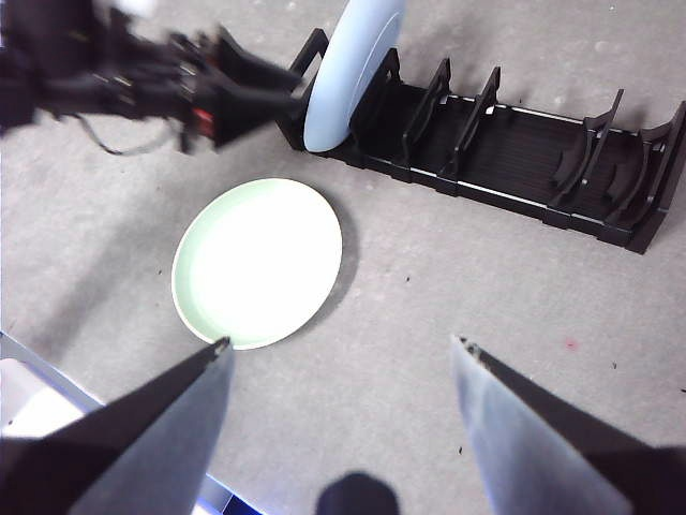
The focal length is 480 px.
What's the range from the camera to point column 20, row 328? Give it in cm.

Its depth is about 60.5 cm.

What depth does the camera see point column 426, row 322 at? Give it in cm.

Depth: 47.2 cm.

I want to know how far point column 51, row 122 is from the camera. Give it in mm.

The camera is 754 mm from point column 51, row 122.

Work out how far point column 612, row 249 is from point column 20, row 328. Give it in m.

About 0.680 m.

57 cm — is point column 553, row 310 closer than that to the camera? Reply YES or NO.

YES

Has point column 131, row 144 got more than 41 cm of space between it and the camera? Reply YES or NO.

YES

